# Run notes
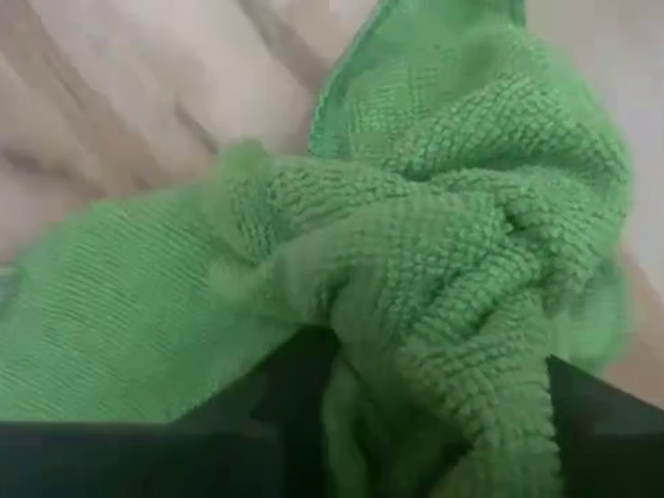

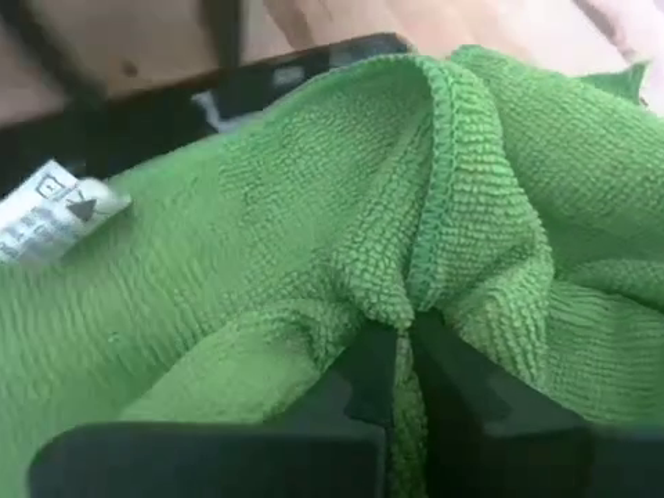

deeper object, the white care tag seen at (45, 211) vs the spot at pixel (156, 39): spot at pixel (156, 39)
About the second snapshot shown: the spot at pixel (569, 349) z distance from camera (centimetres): 10
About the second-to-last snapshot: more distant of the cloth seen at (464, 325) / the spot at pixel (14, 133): spot at pixel (14, 133)
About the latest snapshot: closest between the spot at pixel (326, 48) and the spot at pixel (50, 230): spot at pixel (50, 230)
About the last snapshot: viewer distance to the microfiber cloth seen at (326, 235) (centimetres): 11
